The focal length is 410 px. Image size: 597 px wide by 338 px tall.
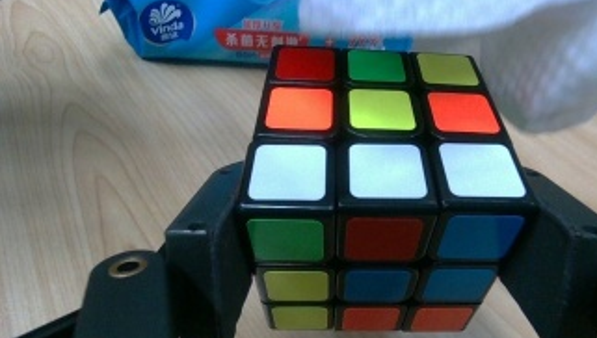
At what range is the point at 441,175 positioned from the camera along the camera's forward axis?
0.251ft

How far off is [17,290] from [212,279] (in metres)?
0.145

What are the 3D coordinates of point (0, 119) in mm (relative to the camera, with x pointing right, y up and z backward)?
(-167, 28, -242)

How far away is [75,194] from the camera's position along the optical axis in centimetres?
20.6

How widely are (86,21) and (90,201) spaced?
186 mm

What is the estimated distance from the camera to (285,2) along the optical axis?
25.3 centimetres

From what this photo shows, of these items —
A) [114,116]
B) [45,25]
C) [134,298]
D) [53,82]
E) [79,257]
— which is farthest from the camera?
[45,25]

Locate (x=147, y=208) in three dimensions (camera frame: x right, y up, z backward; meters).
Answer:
(-0.072, -0.019, -0.201)

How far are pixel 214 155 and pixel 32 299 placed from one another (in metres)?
0.103

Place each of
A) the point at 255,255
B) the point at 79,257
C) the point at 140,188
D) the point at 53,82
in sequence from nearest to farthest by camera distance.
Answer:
the point at 255,255 < the point at 79,257 < the point at 140,188 < the point at 53,82

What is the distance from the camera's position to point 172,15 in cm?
26.0

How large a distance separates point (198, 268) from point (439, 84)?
65 millimetres

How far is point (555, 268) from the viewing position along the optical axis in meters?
0.069

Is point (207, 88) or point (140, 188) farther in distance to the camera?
point (207, 88)

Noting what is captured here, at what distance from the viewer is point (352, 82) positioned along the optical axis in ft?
0.302

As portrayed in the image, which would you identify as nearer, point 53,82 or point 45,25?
point 53,82

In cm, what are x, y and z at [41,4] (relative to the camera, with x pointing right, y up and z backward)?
(-20.2, 13.1, -33.8)

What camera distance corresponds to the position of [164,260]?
0.068m

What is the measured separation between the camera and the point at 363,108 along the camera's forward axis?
0.286 ft

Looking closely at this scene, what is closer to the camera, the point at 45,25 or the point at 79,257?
the point at 79,257

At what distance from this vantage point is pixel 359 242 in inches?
3.10

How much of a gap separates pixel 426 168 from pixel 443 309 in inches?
1.59

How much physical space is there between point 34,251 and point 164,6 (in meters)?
0.159
